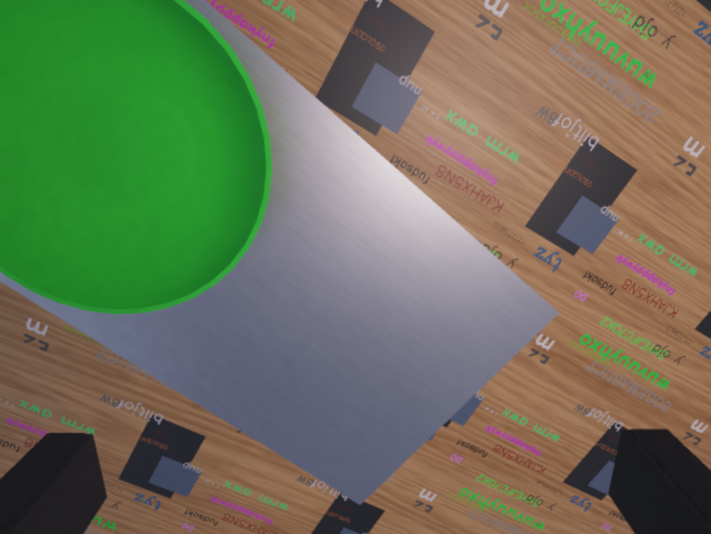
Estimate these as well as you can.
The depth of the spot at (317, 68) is 27.7 cm.
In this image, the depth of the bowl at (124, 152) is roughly 28.2 cm.
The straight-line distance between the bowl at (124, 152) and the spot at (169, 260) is 7.2 cm.
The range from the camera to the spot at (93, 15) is 24.1 cm.
